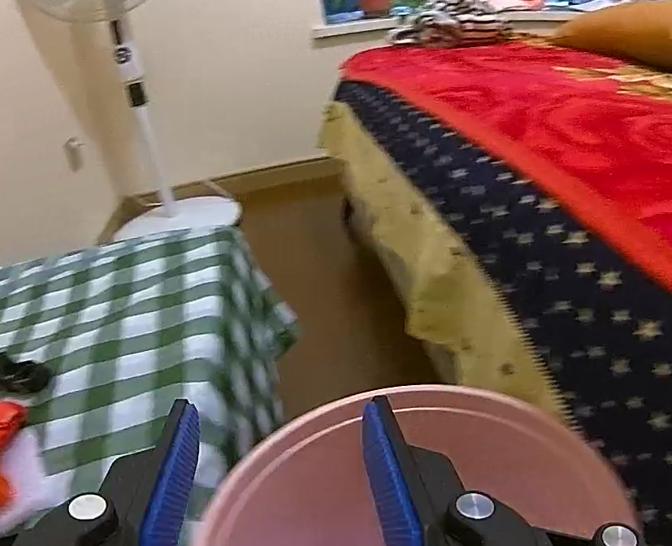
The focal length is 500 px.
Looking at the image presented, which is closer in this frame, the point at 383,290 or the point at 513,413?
the point at 513,413

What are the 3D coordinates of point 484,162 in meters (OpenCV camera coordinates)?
(0.122, -0.089, 0.389)

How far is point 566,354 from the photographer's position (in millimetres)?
289

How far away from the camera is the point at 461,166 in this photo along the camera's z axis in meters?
0.429

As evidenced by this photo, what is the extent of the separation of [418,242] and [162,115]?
1.169 metres

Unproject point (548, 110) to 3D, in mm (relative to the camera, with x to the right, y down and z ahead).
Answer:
(194, -146, 404)

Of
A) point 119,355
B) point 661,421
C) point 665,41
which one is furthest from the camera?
point 665,41

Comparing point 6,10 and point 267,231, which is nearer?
point 6,10

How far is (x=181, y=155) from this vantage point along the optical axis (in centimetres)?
153.6

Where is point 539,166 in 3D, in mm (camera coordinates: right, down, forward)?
(145, -76, 329)

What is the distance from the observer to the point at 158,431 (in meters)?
0.306

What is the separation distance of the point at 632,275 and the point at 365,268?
3.220ft

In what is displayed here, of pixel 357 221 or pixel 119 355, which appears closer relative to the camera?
pixel 119 355

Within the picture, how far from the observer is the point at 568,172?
0.306 meters

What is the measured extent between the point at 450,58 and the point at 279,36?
0.879 m

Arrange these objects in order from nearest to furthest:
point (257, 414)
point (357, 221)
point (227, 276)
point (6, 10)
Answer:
point (257, 414) → point (227, 276) → point (6, 10) → point (357, 221)

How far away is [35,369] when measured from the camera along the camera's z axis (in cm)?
35.8

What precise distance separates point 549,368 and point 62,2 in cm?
132.5

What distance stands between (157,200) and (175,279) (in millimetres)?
1176

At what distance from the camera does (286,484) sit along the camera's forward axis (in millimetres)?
309

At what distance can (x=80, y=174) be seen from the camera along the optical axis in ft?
4.165

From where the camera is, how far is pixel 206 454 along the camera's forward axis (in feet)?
0.981

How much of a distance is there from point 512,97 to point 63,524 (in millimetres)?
514
